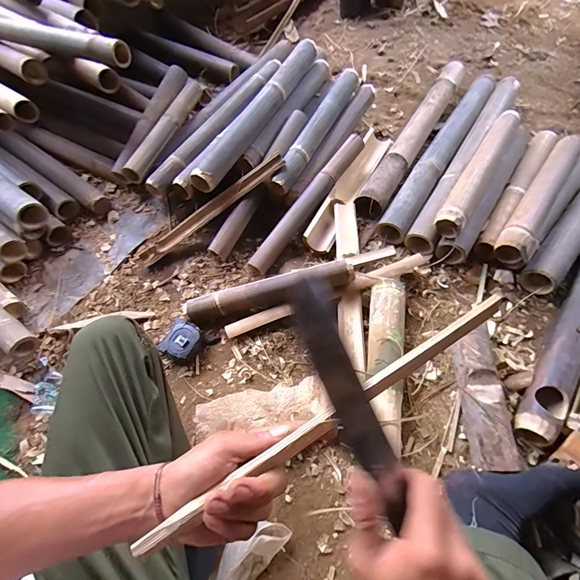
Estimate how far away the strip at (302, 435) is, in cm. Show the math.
Endpoints: (134, 553), (503, 296)
Real size ≈ 40.1 cm
Size in pixels = √((503 − 134)² + (553 − 296)²) = 450 px
Focal length ≈ 330 px
Distance from the camera = focal length × real size ÷ size in pixels = 330 × 40.1 ÷ 450 = 29.4 cm
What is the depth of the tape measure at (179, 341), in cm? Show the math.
Endpoints: (193, 325), (170, 359)
Real size ≈ 9.3 cm
Size in pixels = √((193 − 170)² + (359 − 325)²) = 41 px
Distance from the camera = focal length × real size ÷ size in pixels = 330 × 9.3 ÷ 41 = 74.9 cm
